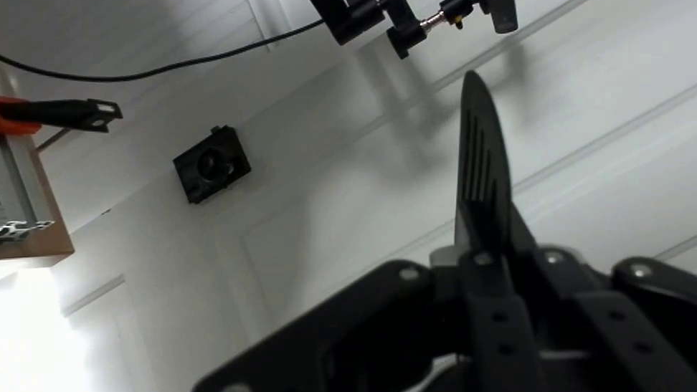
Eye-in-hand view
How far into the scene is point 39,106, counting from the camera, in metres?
Point 39,106 sits about 0.443 metres away.
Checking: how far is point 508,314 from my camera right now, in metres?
About 0.098 metres.
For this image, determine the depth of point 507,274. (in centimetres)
Roughly 12.2 centimetres from the viewpoint.
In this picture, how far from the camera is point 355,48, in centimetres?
It's 73.1 centimetres away.
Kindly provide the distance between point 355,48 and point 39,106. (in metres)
About 0.409 metres apart.
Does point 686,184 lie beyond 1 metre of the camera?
No.
